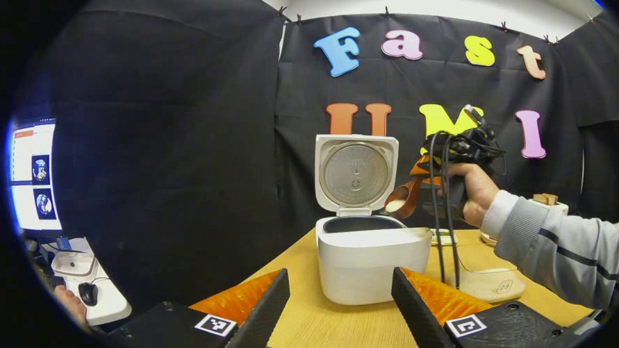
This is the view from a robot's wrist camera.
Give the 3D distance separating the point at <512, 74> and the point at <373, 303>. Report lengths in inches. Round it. 51
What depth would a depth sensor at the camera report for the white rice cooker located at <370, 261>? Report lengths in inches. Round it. 13
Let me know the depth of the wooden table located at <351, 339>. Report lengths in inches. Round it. 10
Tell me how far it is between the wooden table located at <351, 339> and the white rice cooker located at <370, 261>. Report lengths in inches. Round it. 6
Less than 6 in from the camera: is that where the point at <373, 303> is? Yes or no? no
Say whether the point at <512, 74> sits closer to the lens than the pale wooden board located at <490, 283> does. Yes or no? no
